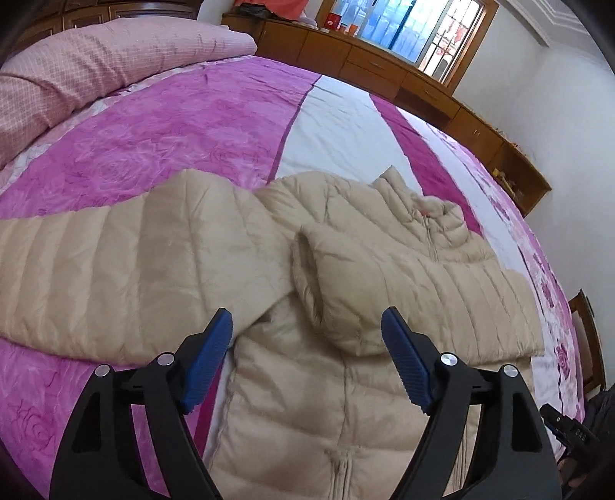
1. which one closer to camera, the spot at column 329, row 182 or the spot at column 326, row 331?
spot at column 326, row 331
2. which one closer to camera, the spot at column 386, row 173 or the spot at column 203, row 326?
spot at column 203, row 326
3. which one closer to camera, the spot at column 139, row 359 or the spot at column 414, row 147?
spot at column 139, row 359
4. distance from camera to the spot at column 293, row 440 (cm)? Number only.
12
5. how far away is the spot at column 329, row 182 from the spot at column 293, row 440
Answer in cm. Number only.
26
